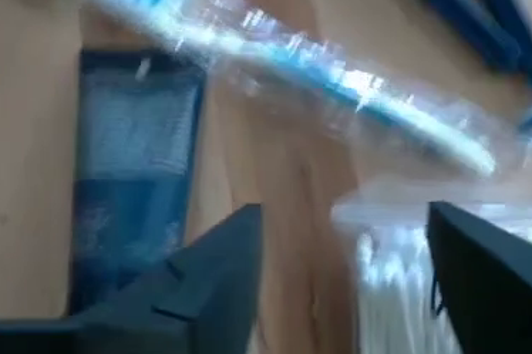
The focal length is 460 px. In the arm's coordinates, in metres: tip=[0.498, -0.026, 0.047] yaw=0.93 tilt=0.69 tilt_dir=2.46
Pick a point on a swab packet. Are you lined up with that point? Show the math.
Swab packet: pixel (399, 296)
Spot straight below the gripper: (335, 239)
Offset right in the picture ≈ 0.017 m
Offset up in the picture ≈ -0.018 m
Picture right, in the arm's axes = (cos(yaw), sin(yaw)) = (cos(0.93), sin(0.93)) = (0.598, 0.802)
Picture up, in the arm's axes = (-sin(yaw), cos(yaw)) = (-0.802, 0.598)
Move = offset right × picture right + offset up × picture up = 0.017 × (0.598, 0.802) + (-0.018) × (-0.802, 0.598) = (0.025, 0.003) m
New position = tip + move = (0.498, -0.026) + (0.025, 0.003) = (0.523, -0.023) m
Length of the move = √(0.025² + 0.003²) = 0.025 m
Lined up (within 0.02 m)? 0.025 ≥ 0.02, so no
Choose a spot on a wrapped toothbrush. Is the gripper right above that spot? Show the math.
Wrapped toothbrush: pixel (300, 68)
Spot straight below the gripper: (335, 239)
Offset right in the picture ≈ -0.012 m
Offset up in the picture ≈ 0.058 m
Picture right, in the arm's axes = (cos(yaw), sin(yaw)) = (cos(0.93), sin(0.93)) = (0.598, 0.802)
Picture up, in the arm's axes = (-sin(yaw), cos(yaw)) = (-0.802, 0.598)
Move = offset right × picture right + offset up × picture up = -0.012 × (0.598, 0.802) + 0.058 × (-0.802, 0.598) = (-0.054, 0.025) m
New position = tip + move = (0.498, -0.026) + (-0.054, 0.025) = (0.444, -0.001) m
Length of the move = √((-0.054)² + 0.025²) = 0.060 m
Lined up (within 0.02 m)? 0.060 ≥ 0.02, so no
